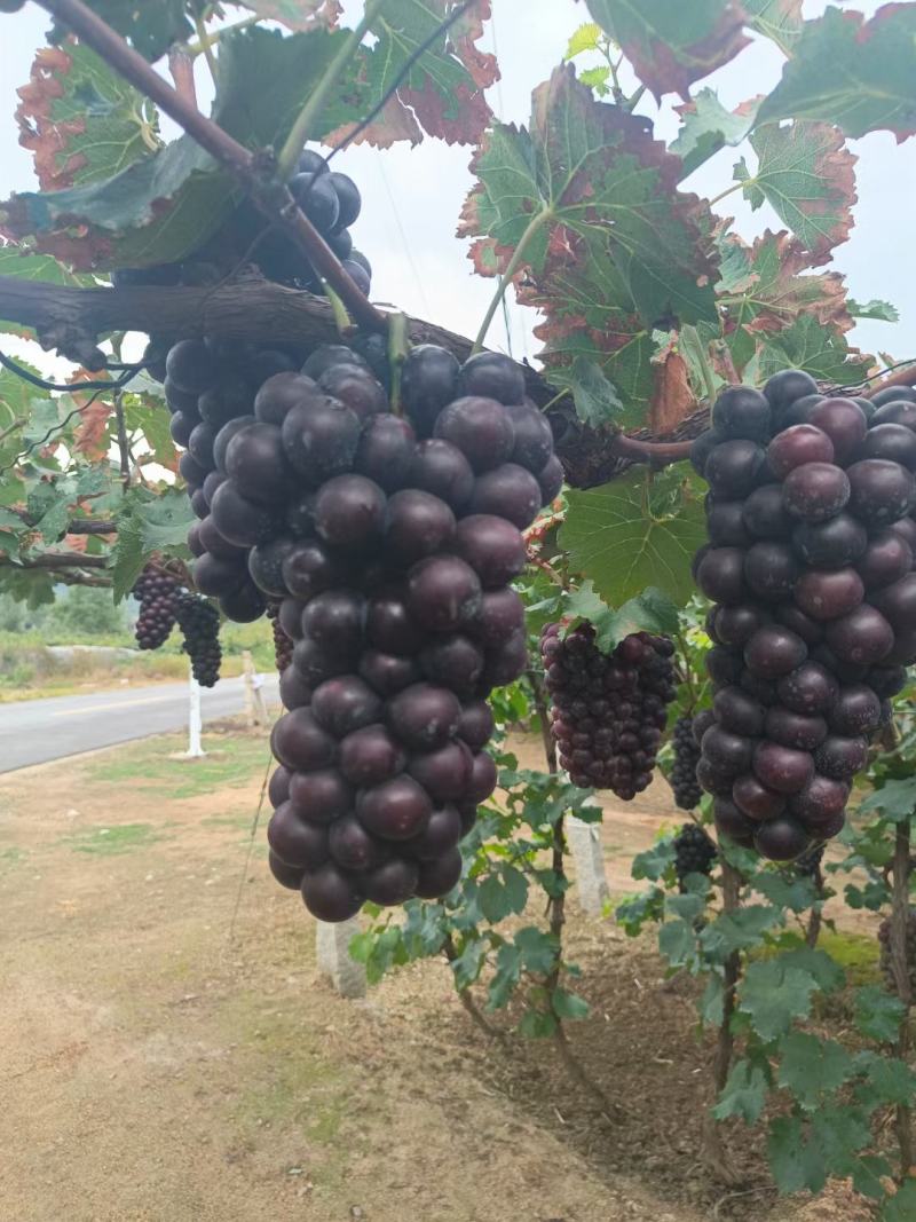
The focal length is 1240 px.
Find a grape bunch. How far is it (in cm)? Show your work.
Pixel: (371, 590)
Edges: (347, 351), (396, 904)
Span in pixels = √((396 - 347)² + (904 - 351)²) = 555 px
Actual span ≈ 21.7 cm
Depth = focal length · actual span / span in pixels = 1240 · 21.7 / 555 = 48.5 cm
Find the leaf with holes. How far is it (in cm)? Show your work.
Pixel: (589, 217)
Edges: (506, 126), (687, 322)
Span in pixels = √((687 - 506)² + (322 - 126)²) = 267 px
Actual span ≈ 12.3 cm
Depth = focal length · actual span / span in pixels = 1240 · 12.3 / 267 = 57.1 cm
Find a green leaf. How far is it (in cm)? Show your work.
Pixel: (83, 119)
Edges: (36, 56), (123, 168)
Span in pixels = √((123 - 36)² + (168 - 56)²) = 142 px
Actual span ≈ 6.4 cm
Depth = focal length · actual span / span in pixels = 1240 · 6.4 / 142 = 55.9 cm
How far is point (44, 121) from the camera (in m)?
0.569
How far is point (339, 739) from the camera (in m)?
0.481
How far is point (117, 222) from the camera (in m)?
0.474
